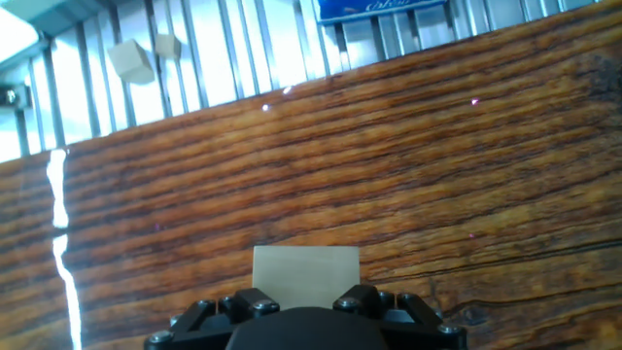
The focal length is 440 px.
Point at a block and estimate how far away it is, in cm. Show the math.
Position in the image: (128, 54)
Opposite edges: (116, 70), (147, 58)
Span in pixels = sqrt((147 - 116)^2 + (70 - 58)^2) = 33 px
Physical span: about 3.4 cm
Depth = focal length * physical span / span in pixels = 440 * 3.4 / 33 = 45.3 cm
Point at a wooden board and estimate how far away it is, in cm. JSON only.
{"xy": [432, 158], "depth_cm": 46.8}
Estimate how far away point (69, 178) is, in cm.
47.2
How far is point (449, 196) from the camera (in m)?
0.465
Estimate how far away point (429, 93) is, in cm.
47.2
